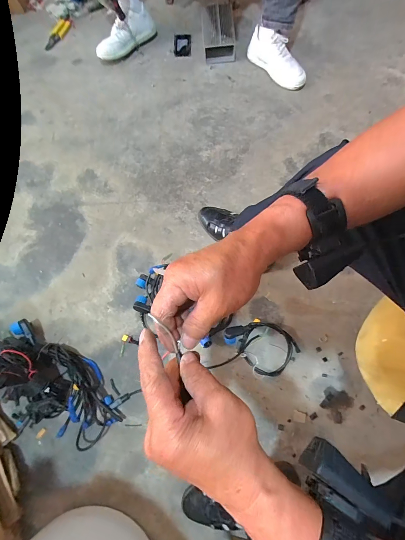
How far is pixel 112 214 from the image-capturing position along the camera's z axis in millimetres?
835

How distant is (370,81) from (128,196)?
0.920 meters

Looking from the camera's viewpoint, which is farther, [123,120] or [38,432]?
[123,120]

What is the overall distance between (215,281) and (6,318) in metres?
0.784

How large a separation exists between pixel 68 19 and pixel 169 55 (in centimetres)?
45.8

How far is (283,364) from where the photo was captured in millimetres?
705

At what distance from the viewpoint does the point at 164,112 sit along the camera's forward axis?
0.907 m

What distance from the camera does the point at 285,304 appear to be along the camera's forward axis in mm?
756

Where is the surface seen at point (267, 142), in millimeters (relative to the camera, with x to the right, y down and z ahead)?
(213, -418, 874)

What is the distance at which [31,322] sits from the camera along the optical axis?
0.732 metres

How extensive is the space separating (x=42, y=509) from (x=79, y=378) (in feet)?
1.005

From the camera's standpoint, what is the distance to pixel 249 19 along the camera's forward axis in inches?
38.70

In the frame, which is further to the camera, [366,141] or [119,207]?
[119,207]

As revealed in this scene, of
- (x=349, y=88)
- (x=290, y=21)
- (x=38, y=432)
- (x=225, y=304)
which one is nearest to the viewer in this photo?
(x=225, y=304)

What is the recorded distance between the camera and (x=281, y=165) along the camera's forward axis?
2.815ft

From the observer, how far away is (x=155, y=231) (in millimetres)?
814

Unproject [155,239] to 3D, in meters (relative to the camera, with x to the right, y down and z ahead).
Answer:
(-0.144, -0.091, 0.807)

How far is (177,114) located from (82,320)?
731 millimetres

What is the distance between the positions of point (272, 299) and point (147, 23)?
108.7 centimetres

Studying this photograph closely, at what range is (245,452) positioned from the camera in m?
0.198

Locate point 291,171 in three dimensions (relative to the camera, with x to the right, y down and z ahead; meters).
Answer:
(0.286, -0.315, 0.855)

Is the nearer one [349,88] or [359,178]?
[359,178]

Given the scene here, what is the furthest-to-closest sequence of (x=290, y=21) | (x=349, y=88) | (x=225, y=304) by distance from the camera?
(x=349, y=88), (x=290, y=21), (x=225, y=304)
